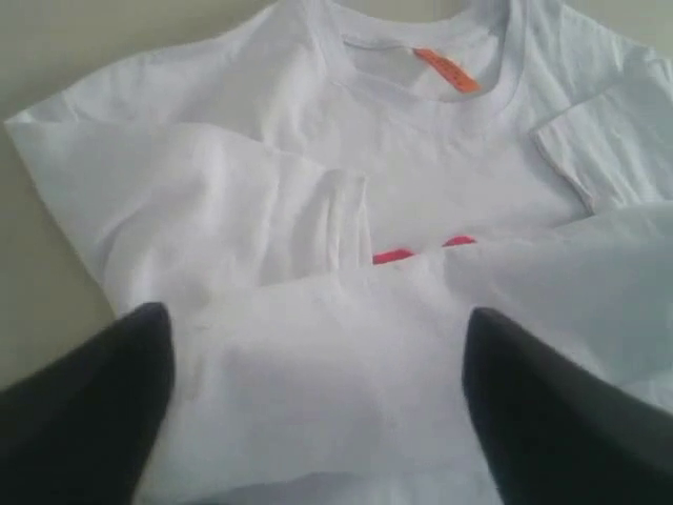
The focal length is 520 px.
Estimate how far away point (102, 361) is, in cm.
8.9
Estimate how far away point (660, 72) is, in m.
0.44
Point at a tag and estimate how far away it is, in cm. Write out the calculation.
Position in the image: (447, 69)
Endpoints: (421, 48), (474, 91)
Size in the image = √((474 − 421)² + (91 − 48)²) = 68 px
Physical size ≈ 4.6 cm
Distance = focal length × physical size ÷ size in the image = 520 × 4.6 ÷ 68 = 35.2 cm
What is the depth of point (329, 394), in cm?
23.8
